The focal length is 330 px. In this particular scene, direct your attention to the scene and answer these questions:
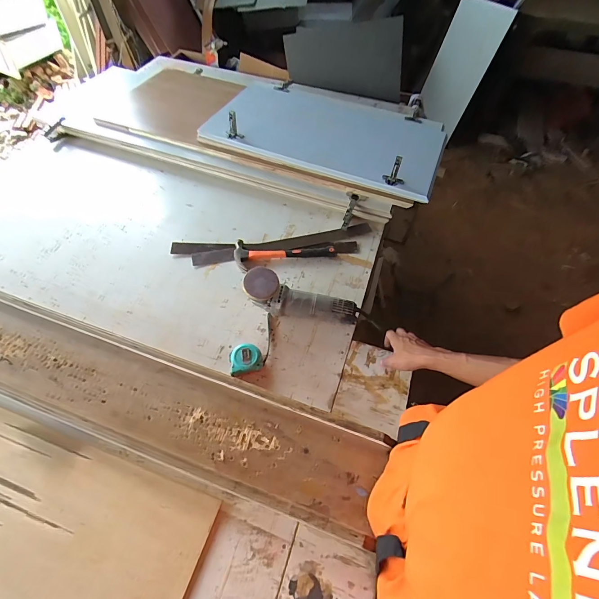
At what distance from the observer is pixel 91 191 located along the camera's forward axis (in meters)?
1.091

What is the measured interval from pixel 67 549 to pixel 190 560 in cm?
20.2

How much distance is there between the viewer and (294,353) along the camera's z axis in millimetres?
757

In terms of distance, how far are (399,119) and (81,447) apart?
4.497 feet

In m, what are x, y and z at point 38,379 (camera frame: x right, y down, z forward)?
(-0.535, 0.163, 0.679)

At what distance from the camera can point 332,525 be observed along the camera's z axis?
1.795 feet

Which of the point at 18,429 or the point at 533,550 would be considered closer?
the point at 533,550

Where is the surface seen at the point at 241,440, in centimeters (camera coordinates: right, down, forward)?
(-11.1, 26.9, 63.0)

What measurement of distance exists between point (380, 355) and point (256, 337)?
0.945 feet

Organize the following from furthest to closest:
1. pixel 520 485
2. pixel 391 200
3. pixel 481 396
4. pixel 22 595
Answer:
pixel 391 200 → pixel 22 595 → pixel 481 396 → pixel 520 485

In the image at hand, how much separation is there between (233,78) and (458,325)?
167.0cm

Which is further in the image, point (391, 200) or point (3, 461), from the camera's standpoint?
point (391, 200)

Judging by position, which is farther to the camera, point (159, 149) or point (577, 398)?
point (159, 149)

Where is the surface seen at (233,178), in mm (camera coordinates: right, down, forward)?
(-217, -396, 1082)

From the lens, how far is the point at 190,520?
0.569m

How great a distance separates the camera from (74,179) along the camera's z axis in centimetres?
113.8

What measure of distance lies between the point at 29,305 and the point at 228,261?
0.466 metres

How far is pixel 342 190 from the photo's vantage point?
101.0cm

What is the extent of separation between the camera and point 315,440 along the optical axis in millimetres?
634

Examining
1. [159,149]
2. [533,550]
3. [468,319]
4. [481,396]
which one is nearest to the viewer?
[533,550]

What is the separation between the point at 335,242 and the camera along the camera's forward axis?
3.119 ft

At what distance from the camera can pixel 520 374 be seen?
0.308 m

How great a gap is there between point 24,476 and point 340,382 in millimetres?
610
